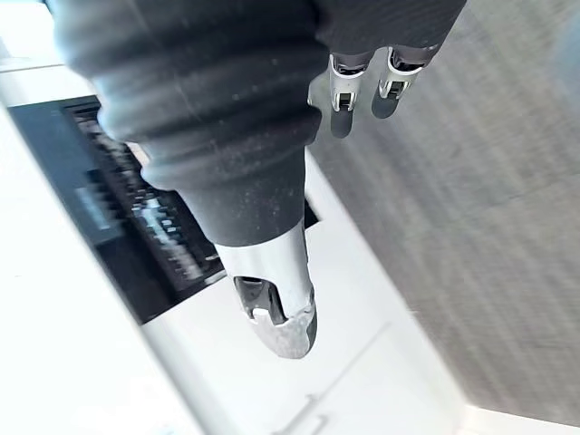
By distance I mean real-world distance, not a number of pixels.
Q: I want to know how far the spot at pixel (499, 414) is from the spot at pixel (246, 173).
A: Somewhere around 45.2 in.
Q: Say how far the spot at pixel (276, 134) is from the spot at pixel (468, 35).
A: Around 28.4 in, point to point.
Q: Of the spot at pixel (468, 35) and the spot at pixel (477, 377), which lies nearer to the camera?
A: The spot at pixel (468, 35), it seems.
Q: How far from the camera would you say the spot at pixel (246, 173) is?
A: 2.3 in or so.
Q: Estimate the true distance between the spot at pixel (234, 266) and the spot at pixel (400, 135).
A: Best guess: 30.2 in.
